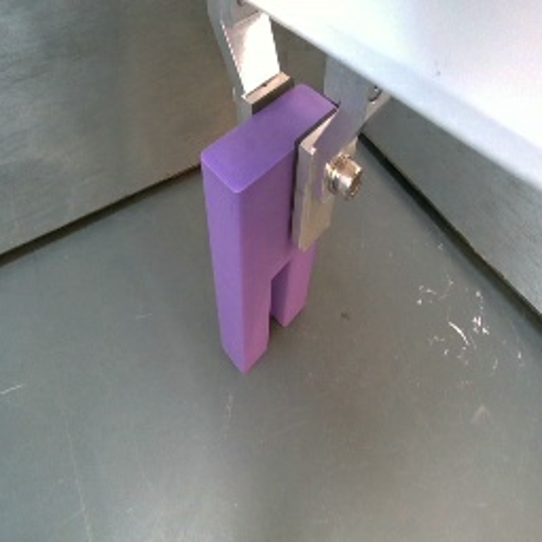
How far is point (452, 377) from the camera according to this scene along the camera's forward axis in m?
0.185

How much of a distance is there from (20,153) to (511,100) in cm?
24.5

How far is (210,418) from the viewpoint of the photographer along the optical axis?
17.1 cm

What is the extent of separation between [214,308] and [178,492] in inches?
3.07

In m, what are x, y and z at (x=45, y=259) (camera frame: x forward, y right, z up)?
(0.214, -0.143, 0.007)

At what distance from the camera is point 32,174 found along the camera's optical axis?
20.7cm

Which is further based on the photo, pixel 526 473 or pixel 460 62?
pixel 526 473

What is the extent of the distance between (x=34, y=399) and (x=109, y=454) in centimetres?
4.9

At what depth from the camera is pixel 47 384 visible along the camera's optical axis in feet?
0.578

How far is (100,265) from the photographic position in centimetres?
21.3

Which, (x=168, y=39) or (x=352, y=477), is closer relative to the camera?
(x=352, y=477)

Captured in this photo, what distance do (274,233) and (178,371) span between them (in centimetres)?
8.3

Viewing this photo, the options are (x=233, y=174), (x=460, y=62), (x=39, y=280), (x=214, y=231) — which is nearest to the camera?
(x=460, y=62)

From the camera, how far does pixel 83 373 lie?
17.9 centimetres

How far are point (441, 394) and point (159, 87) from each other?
232 mm

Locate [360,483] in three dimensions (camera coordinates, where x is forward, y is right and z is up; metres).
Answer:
(0.159, 0.046, -0.076)

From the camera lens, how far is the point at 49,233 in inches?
8.83

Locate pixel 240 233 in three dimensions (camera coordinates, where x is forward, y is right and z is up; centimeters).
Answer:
(12.8, -0.9, 1.1)

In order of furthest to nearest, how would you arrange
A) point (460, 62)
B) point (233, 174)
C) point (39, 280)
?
point (39, 280) → point (233, 174) → point (460, 62)

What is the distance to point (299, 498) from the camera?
15.5 centimetres

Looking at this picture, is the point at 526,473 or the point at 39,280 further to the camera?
the point at 39,280

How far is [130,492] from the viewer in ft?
0.504

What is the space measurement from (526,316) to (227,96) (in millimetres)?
233
